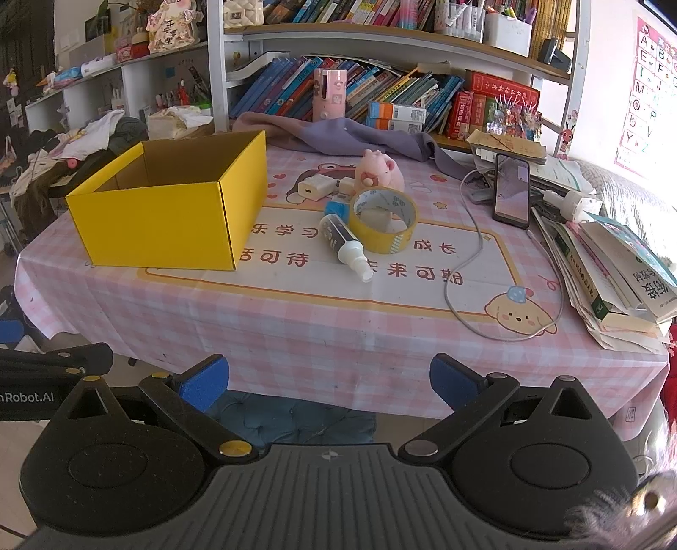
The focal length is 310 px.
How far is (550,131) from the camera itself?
2.167 ft

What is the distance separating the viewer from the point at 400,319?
324 millimetres

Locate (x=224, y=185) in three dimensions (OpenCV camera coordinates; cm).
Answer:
(-10.9, -10.2, 30.8)

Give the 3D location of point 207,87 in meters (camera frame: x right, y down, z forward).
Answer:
(-0.414, -0.669, 0.877)

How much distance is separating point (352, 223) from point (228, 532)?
380 millimetres

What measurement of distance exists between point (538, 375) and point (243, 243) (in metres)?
0.40

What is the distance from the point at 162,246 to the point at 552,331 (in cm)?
48.7

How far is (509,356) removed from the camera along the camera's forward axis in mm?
294

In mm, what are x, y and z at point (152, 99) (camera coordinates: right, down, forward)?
(-655, -687, 904)

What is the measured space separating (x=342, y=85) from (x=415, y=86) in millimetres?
197

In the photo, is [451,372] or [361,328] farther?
[361,328]

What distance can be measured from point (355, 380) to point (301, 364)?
6.9cm

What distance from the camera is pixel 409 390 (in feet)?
1.21

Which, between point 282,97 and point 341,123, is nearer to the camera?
point 341,123

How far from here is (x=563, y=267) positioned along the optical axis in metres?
0.38

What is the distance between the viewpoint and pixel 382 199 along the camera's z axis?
42.1cm

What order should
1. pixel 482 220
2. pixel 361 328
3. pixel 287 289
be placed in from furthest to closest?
pixel 482 220 > pixel 287 289 > pixel 361 328

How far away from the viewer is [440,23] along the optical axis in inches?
20.55

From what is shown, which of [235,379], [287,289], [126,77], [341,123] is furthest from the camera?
[126,77]

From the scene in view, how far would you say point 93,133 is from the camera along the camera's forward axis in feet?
2.23

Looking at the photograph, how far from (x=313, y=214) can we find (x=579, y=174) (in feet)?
2.05

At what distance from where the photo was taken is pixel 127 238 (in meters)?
0.34

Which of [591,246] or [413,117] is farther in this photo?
[413,117]
